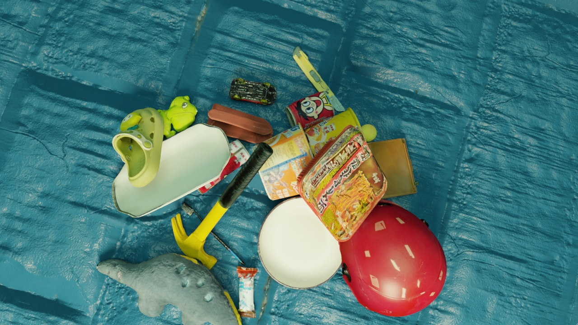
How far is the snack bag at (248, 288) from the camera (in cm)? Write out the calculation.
Endpoints: (247, 267), (245, 317)
Physical size ≈ 10.5 cm
Apparent size = sqrt((247 - 245)^2 + (317 - 267)^2) = 50 px
Focal length ≈ 410 px
Distance = focal length * physical size / apparent size = 410 * 10.5 / 50 = 86.1 cm
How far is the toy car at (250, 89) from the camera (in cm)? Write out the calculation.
Endpoints: (230, 87), (276, 95)
Physical size ≈ 10.6 cm
Apparent size = sqrt((276 - 230)^2 + (95 - 87)^2) = 47 px
Distance = focal length * physical size / apparent size = 410 * 10.6 / 47 = 92.5 cm
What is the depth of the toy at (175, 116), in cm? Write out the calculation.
Endpoints: (163, 133), (197, 110)
Physical size ≈ 9.0 cm
Apparent size = sqrt((197 - 163)^2 + (133 - 110)^2) = 41 px
Distance = focal length * physical size / apparent size = 410 * 9.0 / 41 = 90.0 cm
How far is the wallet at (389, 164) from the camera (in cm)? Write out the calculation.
Endpoints: (387, 139), (402, 195)
Physical size ≈ 13.1 cm
Apparent size = sqrt((402 - 387)^2 + (195 - 139)^2) = 58 px
Distance = focal length * physical size / apparent size = 410 * 13.1 / 58 = 92.6 cm
